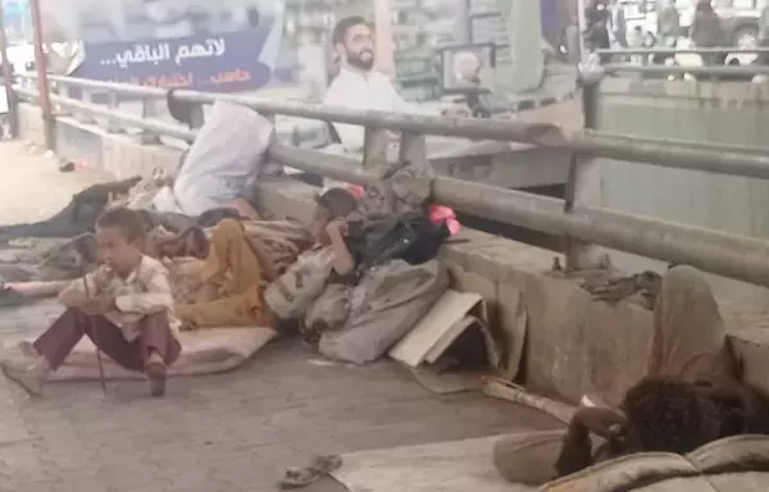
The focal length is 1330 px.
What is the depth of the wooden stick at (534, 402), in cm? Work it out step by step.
Edges: (482, 382), (573, 415)
Actual size ≈ 39.3 cm
Size in pixels = √((573 - 482)² + (415 - 382)²) = 97 px
Depth = focal length · actual size / size in pixels = 1330 · 39.3 / 97 = 538.9 cm
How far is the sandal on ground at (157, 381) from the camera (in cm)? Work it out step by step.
Edges: (156, 361), (156, 397)
Actual size ≈ 15.3 cm
Size in pixels = 397 - 361 = 36 px
Depth = focal length · actual size / size in pixels = 1330 · 15.3 / 36 = 565.2 cm
